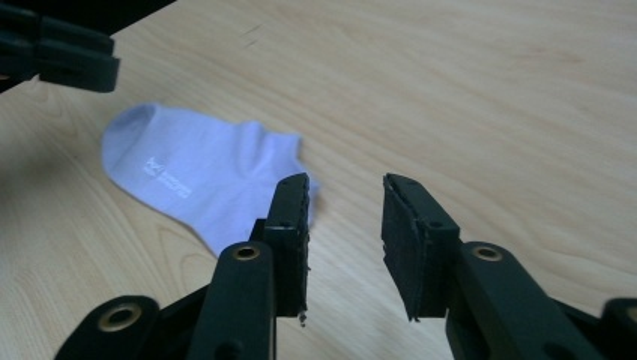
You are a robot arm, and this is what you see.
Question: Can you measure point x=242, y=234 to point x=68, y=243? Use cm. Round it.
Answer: 11 cm.

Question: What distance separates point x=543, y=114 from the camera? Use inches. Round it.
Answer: 8 in.

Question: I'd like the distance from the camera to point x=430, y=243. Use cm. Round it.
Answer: 7 cm.

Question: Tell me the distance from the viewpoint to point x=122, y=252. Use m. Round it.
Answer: 0.19 m.

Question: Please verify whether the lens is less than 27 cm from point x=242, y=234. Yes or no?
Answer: Yes.

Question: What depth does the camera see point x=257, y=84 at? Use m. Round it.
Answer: 0.27 m.

